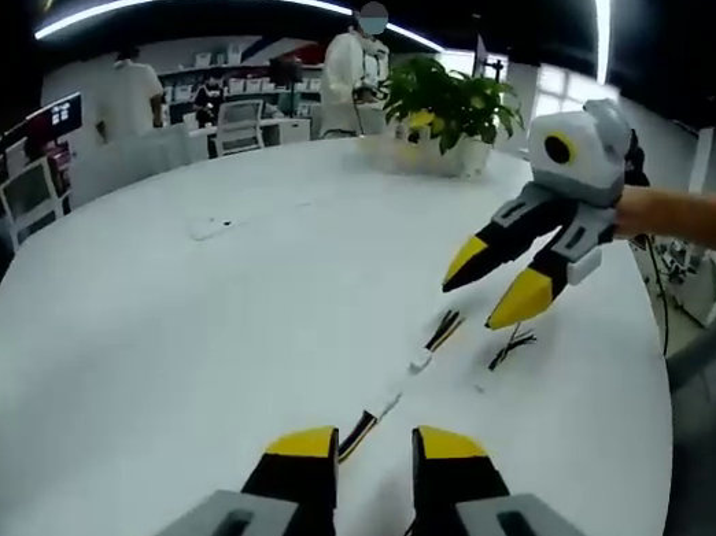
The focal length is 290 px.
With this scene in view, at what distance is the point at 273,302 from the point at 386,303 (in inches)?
3.98

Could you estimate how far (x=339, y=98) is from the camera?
1305 millimetres

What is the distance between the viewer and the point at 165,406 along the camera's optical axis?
14.8 cm

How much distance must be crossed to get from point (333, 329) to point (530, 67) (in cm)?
607.9

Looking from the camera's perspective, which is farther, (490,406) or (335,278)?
(335,278)

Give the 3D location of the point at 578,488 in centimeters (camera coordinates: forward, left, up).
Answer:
(10.0, -13.8, -13.8)

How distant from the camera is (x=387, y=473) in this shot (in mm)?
129

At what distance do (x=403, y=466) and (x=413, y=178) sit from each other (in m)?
0.625

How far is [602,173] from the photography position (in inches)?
5.46

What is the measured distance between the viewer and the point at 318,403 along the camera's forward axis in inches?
6.59

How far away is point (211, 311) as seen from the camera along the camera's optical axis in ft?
0.766

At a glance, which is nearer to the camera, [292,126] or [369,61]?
[369,61]

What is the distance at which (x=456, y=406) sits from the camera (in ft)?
0.548

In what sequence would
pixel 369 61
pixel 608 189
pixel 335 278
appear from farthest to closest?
pixel 369 61
pixel 335 278
pixel 608 189

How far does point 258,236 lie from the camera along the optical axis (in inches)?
14.10

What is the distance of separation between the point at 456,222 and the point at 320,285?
0.267m

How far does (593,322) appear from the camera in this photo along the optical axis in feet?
0.796

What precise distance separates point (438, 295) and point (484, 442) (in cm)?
15.2

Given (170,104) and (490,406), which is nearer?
(490,406)

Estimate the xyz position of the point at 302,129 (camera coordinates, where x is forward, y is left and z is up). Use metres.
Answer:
(3.141, 0.685, 1.665)

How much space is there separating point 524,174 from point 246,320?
1.158 meters

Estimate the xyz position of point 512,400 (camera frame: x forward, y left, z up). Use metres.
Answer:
(0.168, -0.109, -0.093)

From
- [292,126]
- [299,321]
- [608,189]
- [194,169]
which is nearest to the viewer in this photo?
[608,189]
